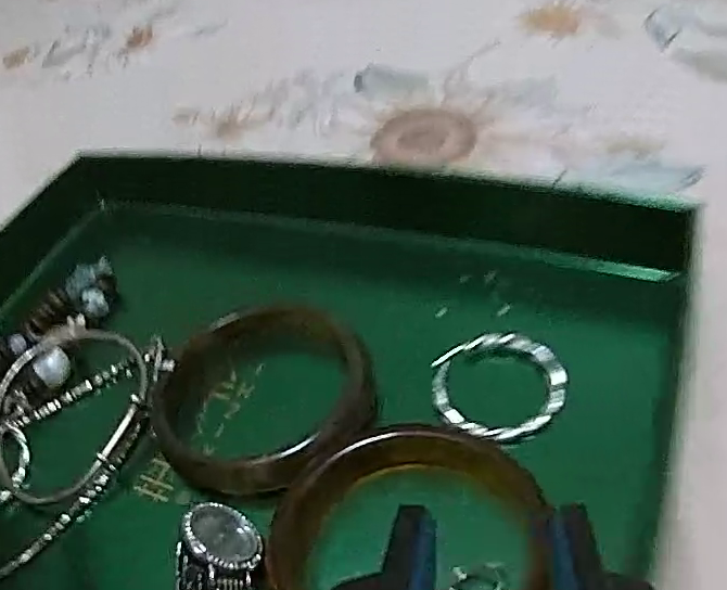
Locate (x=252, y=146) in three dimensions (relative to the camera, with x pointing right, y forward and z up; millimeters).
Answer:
(-59, 339, 77)

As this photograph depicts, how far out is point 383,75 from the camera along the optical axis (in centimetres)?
39.0

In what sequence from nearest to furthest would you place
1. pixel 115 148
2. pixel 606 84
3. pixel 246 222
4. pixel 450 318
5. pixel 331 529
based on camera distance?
pixel 331 529 < pixel 450 318 < pixel 246 222 < pixel 606 84 < pixel 115 148

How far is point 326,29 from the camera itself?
47.2 centimetres

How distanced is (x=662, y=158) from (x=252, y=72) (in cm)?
27.3

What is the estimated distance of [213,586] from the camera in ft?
0.517

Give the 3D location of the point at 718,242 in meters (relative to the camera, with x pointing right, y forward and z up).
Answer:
(0.138, 0.236, 0.023)

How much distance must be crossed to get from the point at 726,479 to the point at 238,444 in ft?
0.484

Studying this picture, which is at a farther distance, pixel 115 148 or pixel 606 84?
pixel 115 148

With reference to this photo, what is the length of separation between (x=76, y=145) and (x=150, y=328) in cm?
21.0

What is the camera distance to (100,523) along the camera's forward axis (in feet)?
0.633

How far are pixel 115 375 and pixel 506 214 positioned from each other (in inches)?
6.18

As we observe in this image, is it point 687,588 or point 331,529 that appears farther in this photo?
point 331,529

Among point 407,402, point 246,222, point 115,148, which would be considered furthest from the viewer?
point 115,148

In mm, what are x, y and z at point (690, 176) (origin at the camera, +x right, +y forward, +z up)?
(143, 269, 56)

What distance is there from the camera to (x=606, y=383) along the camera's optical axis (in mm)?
196

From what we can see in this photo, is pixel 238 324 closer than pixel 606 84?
Yes

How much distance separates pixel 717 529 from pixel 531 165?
0.593 feet

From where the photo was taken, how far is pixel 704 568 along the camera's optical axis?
144mm

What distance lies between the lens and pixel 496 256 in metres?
0.248

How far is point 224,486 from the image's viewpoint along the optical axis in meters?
0.186

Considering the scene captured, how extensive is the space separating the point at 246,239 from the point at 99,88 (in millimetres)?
279

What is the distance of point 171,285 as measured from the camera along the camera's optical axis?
273 mm
